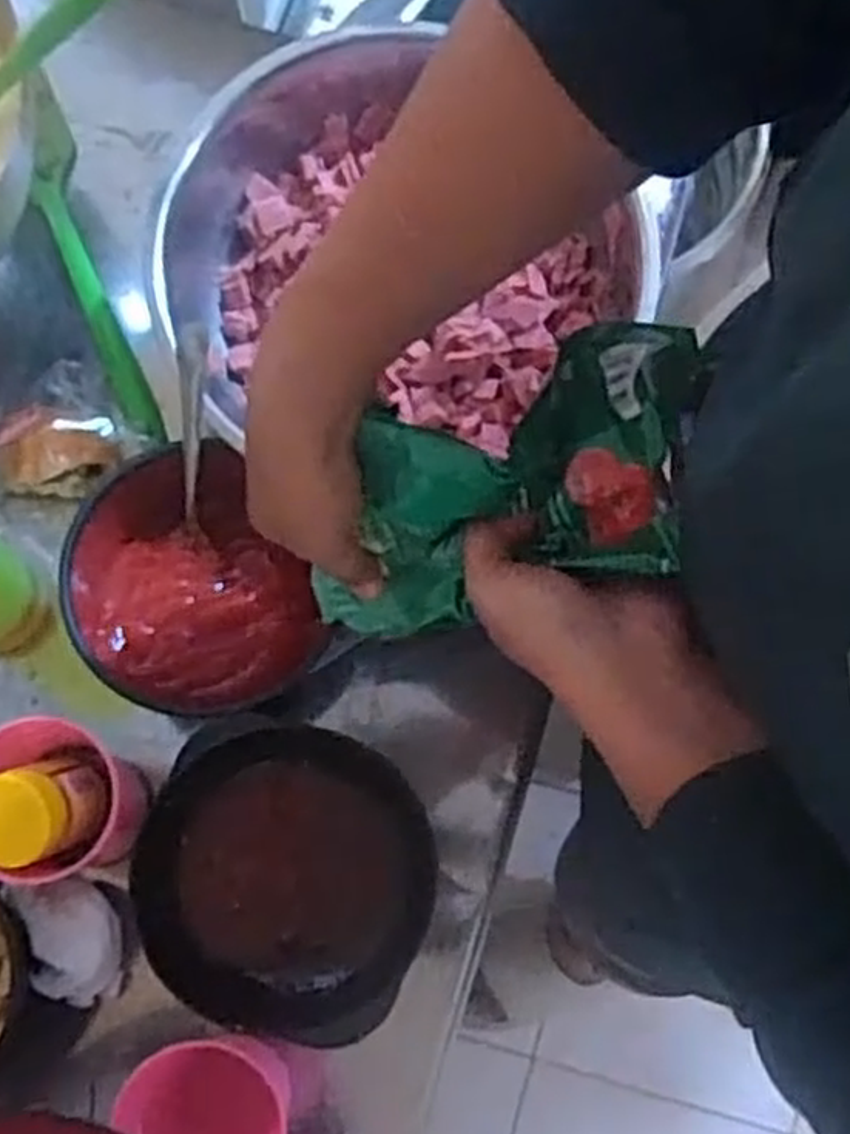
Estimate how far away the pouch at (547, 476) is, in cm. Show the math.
Endpoints: (323, 618), (695, 336)
Actual span ≈ 19.6 cm
Span in the image = √((695 − 323)² + (618 − 336)²) = 467 px
Focal length ≈ 1110 px
Distance = focal length × actual span / span in the image = 1110 × 19.6 / 467 = 46.6 cm
